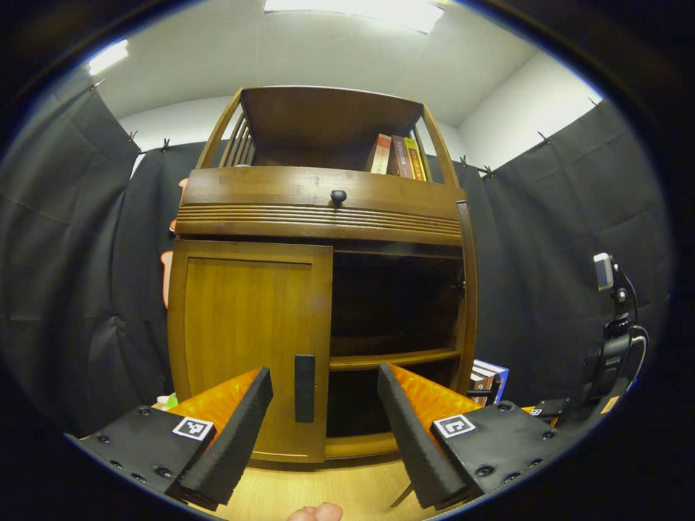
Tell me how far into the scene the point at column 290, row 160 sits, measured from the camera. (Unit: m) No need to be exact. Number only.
0.81
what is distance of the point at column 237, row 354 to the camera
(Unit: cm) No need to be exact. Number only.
32
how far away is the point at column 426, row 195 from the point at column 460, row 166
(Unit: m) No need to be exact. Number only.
0.97
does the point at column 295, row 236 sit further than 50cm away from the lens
no
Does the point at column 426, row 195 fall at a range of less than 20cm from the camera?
no
